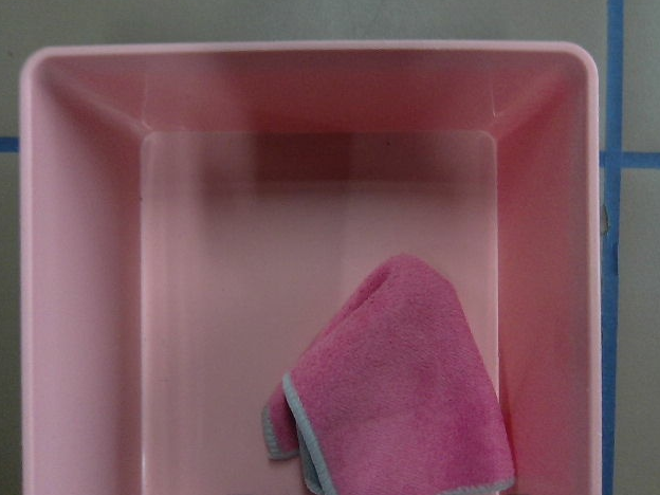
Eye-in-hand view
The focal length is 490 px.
Depth difference? the spot at pixel (x=335, y=306) vs. the spot at pixel (x=84, y=115). Give it in centimeters. A rough figure will do.
6

Which lies at the greater depth: the spot at pixel (x=421, y=193) or the spot at pixel (x=63, y=256)?
spot at pixel (x=421, y=193)

how far away is the spot at pixel (x=638, y=167) from the camera in this shot
Give it in centimeters. A rough figure will do.
30

Distance of the spot at pixel (x=490, y=399) relative to the spot at pixel (x=63, y=256)? Give it in centimeters. A rough figure will do.
24

How far is the spot at pixel (x=294, y=378) from me, looking through this camera? Give it in centimeters. A rough figure will do.
26

Judging from the image, how far is the spot at pixel (x=294, y=378) from the spot at pixel (x=84, y=115)? Give it in centimeters. A rough figure will do.
17

Distance of the spot at pixel (x=490, y=399) from the lens? Give it in centimeters. A rough figure will do.
28

